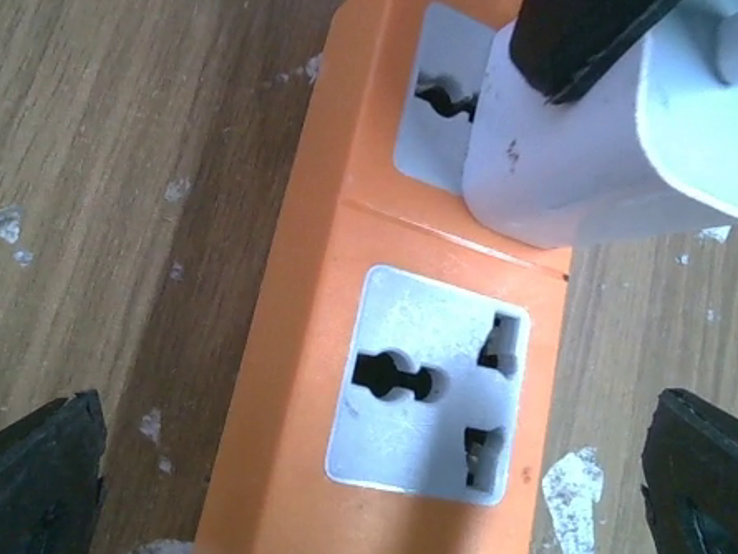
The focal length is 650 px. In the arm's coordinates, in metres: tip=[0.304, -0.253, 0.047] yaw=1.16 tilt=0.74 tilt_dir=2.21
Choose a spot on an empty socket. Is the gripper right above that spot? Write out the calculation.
Empty socket: pixel (427, 379)
Where the gripper would land: (360, 431)
Offset right in the image ≈ 0.013 m
Offset up in the image ≈ 0.007 m
Image right, in the arm's axes = (cos(yaw), sin(yaw)) = (cos(1.16), sin(1.16)) = (0.399, 0.917)
Image up, in the arm's axes = (-sin(yaw), cos(yaw)) = (-0.917, 0.399)
Move = offset right × image right + offset up × image up = 0.013 × (0.399, 0.917) + 0.007 × (-0.917, 0.399) = (-0.001, 0.015) m
Goal = tip + move = (0.304, -0.253) + (-0.001, 0.015) = (0.303, -0.238) m
Length of the move = √((-0.001)² + 0.015²) = 0.015 m
Lined up (within 0.02 m)? 0.015 < 0.02, so yes
